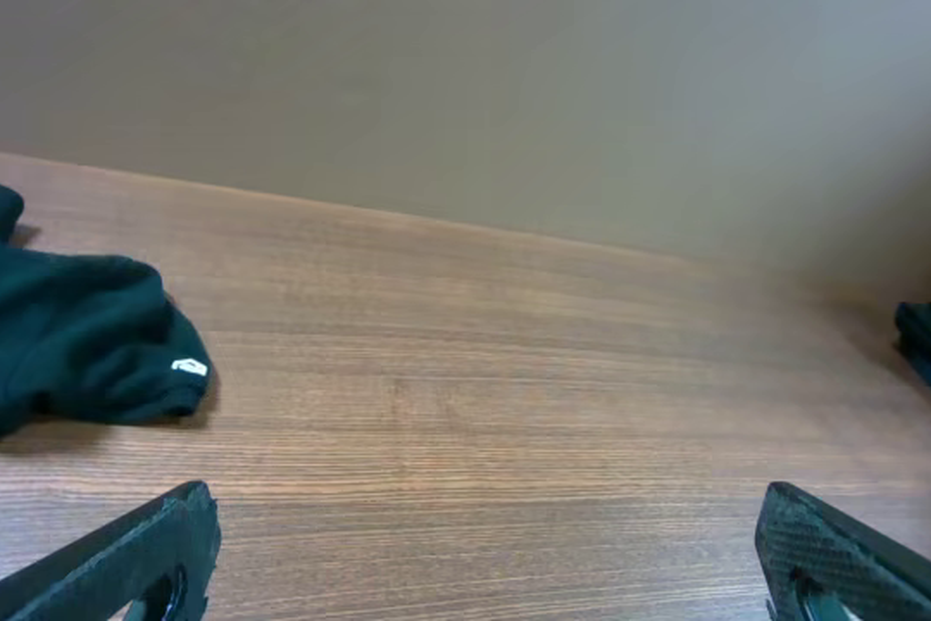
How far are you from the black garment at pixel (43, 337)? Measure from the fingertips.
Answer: roughly 29.3 centimeters
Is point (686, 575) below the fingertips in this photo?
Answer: yes
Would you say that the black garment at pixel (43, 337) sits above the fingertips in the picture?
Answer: yes
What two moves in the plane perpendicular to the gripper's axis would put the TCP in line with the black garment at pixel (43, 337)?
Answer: left 22.7 centimeters and down 6.3 centimeters
